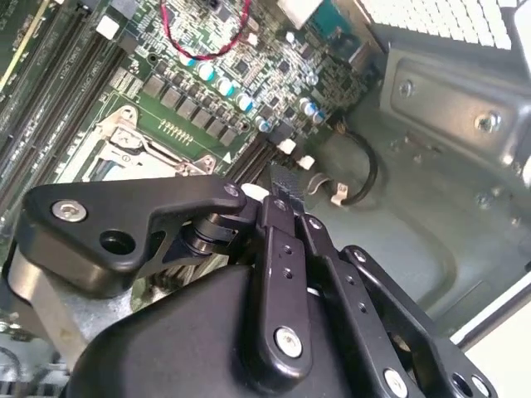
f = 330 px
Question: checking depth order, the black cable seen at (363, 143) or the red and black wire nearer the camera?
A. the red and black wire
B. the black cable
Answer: A.

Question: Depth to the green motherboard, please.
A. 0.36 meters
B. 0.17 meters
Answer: B.

